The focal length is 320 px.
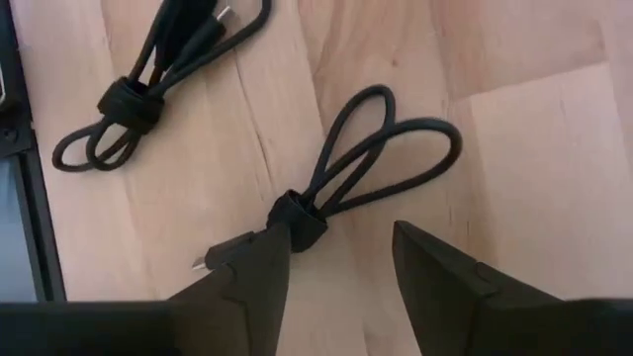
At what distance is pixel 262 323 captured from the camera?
0.067 m

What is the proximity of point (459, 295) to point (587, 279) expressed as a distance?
0.223ft

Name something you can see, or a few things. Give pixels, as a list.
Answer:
- black tie (298, 220)
- plug (213, 259)

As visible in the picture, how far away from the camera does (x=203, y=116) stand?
0.454ft

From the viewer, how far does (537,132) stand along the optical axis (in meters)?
0.105

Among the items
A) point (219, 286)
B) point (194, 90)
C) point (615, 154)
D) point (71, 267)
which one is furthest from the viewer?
point (71, 267)

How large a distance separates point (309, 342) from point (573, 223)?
0.104 metres

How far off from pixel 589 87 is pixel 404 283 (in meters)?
0.085

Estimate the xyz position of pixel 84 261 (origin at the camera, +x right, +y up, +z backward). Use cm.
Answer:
(-11.6, -4.1, -16.1)

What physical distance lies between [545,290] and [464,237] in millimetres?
30

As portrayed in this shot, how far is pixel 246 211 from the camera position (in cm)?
13.5

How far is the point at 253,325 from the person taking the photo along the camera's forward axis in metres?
0.061

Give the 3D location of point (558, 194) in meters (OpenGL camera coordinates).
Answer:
(0.080, -0.004, -0.104)

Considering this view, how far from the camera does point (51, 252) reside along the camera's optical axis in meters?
0.167

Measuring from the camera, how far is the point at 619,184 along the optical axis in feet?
0.328

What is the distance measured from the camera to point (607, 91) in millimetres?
100

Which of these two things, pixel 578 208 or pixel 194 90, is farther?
pixel 194 90

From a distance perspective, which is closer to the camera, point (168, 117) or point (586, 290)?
point (586, 290)
